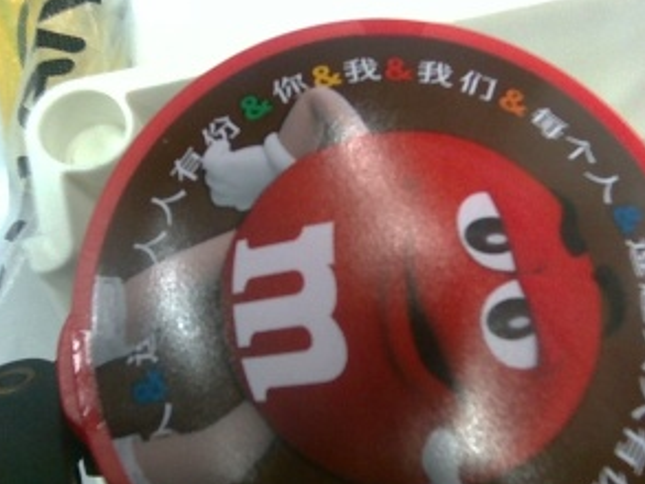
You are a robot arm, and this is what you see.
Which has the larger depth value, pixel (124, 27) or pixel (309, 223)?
pixel (124, 27)

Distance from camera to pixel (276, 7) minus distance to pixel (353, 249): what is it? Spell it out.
six inches

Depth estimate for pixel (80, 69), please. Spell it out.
five inches

